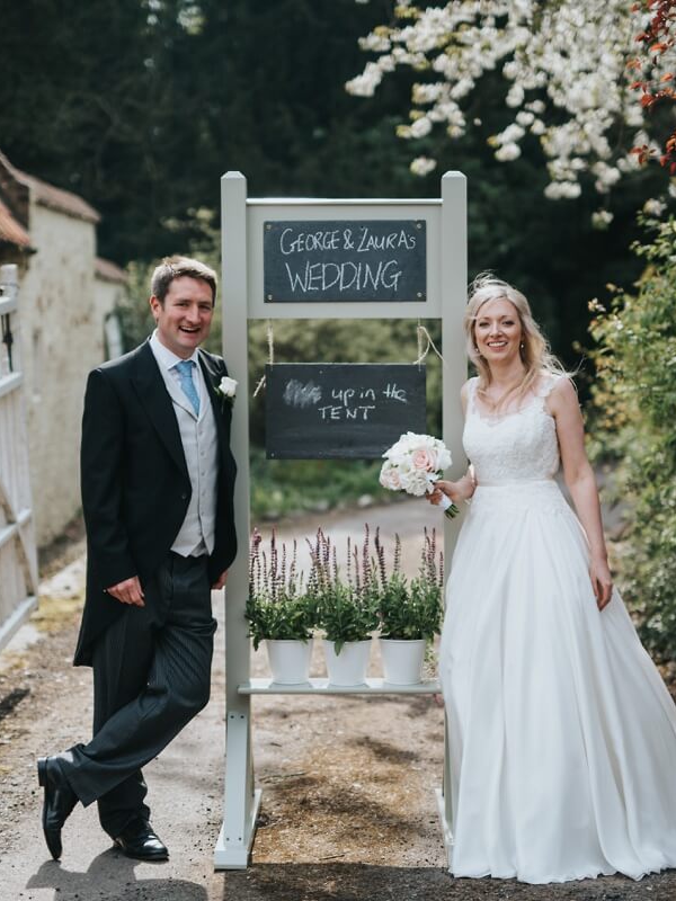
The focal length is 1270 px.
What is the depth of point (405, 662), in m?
4.91
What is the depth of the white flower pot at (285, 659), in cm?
493.0
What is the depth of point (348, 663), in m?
4.91
